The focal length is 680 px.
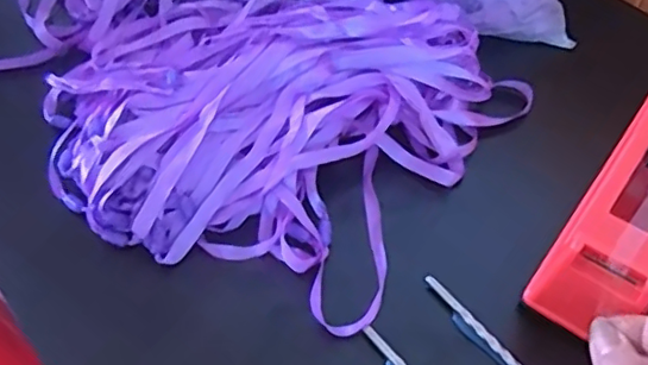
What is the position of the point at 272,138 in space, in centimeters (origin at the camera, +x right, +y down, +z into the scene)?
(-3.3, -2.7, 41.9)

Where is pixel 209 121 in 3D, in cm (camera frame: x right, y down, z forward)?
(-7.1, -3.7, 41.6)

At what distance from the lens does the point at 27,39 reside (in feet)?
1.864

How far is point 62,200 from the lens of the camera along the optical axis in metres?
0.431

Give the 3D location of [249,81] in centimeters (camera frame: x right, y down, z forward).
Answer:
(-4.9, -6.5, 43.7)

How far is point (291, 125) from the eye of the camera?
0.420 meters

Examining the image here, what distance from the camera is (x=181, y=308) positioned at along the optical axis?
401mm

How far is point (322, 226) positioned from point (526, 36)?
22.9cm

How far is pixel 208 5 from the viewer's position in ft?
1.686

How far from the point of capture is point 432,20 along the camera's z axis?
464mm

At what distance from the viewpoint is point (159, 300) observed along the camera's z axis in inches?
15.82

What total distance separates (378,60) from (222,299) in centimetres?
18.7

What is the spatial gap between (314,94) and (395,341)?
0.164 meters

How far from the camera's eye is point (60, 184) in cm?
43.1

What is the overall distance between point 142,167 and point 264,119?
0.081 metres

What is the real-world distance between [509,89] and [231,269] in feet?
0.758

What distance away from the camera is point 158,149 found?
408 millimetres
